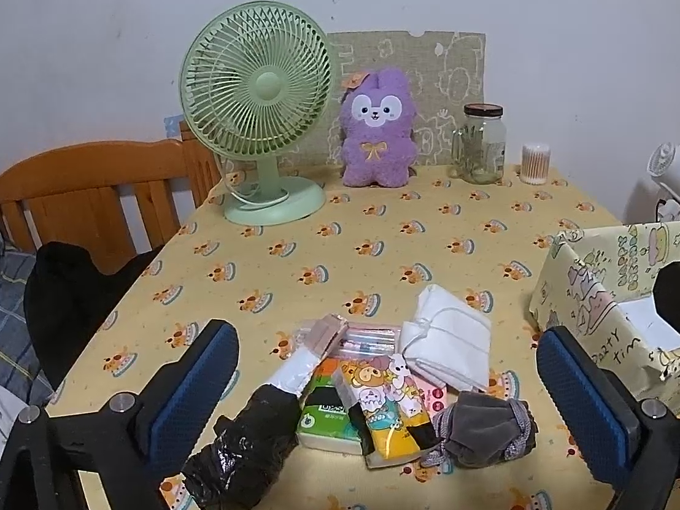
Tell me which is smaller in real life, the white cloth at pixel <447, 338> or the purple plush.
The white cloth
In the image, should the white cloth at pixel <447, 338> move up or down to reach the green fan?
Up
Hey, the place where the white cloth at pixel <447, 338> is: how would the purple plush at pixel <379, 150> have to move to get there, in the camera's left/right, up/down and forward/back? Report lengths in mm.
Right: 57 mm, down: 208 mm, back: 371 mm
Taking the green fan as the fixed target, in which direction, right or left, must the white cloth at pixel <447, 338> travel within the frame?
Left
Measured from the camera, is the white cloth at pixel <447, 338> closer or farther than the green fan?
Closer
